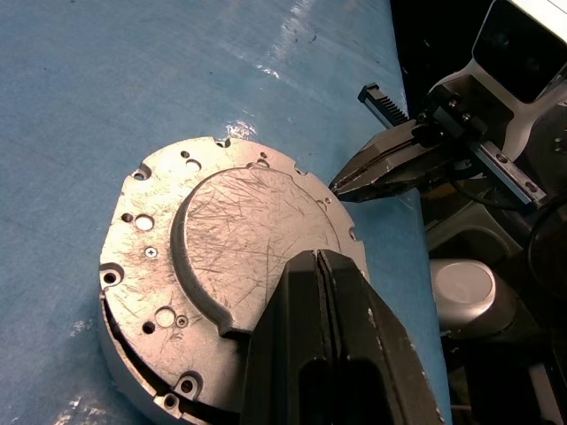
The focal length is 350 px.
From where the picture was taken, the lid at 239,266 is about 4 inches away.
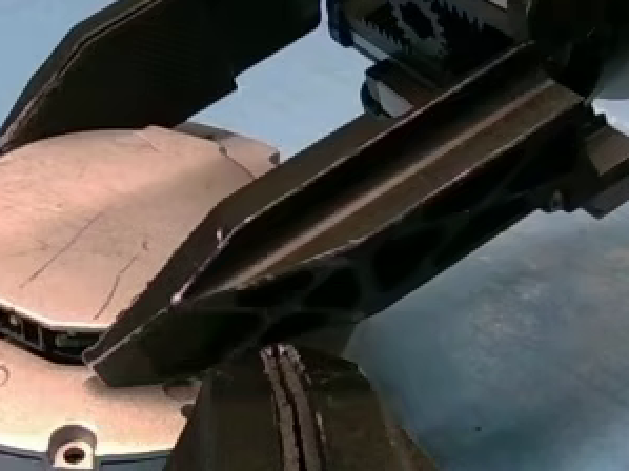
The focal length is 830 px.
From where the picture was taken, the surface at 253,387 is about 3 inches away.
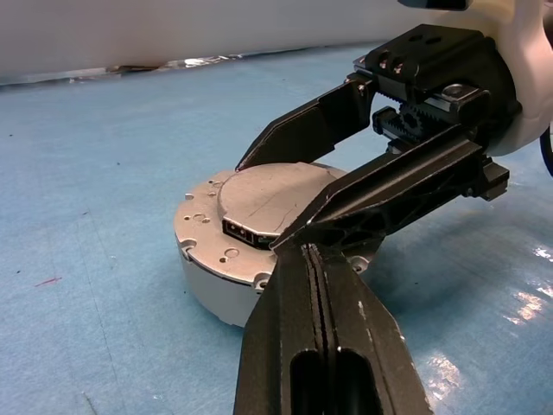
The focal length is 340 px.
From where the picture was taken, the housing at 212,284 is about 5 inches away.
